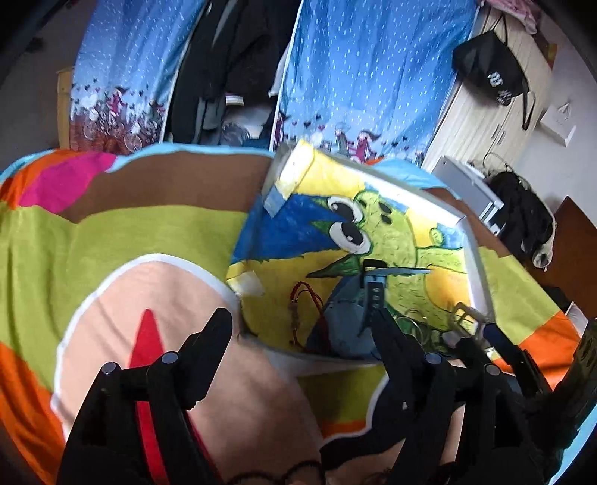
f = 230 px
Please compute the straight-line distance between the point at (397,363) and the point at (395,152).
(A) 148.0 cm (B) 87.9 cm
(B) 87.9 cm
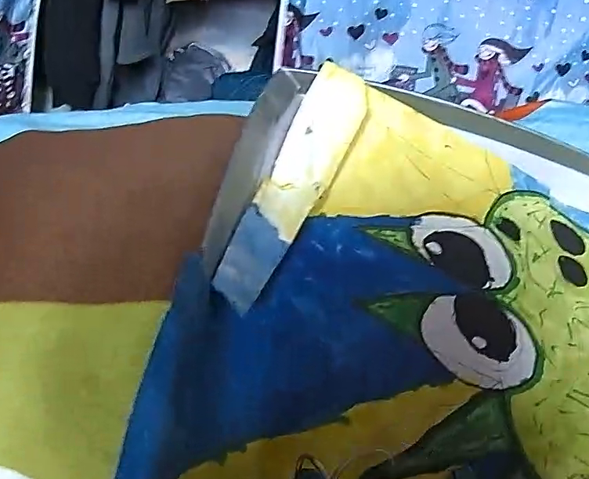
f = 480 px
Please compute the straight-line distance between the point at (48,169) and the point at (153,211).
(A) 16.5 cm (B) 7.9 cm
(B) 7.9 cm
